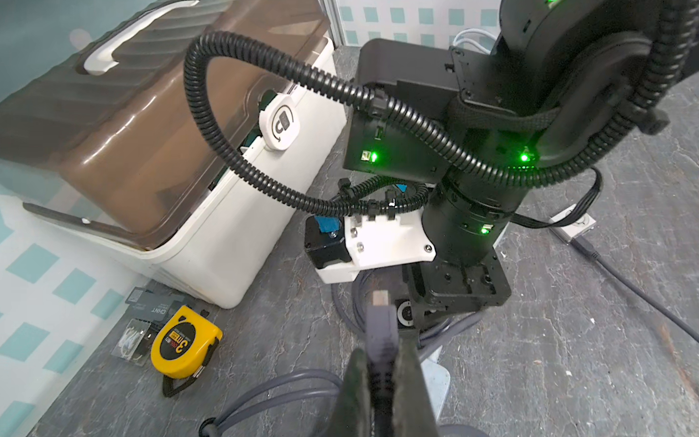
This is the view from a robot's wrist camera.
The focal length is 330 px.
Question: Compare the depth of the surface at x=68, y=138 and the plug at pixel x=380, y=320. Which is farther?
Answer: The surface at x=68, y=138

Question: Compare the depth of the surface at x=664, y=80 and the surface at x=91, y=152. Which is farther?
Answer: The surface at x=91, y=152

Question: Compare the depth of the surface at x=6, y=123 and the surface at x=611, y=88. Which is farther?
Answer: The surface at x=6, y=123

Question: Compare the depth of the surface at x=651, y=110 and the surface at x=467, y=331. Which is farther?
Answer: The surface at x=467, y=331

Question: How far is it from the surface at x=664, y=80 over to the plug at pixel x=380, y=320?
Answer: About 0.130 metres

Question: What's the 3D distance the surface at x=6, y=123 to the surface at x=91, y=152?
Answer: About 0.106 metres

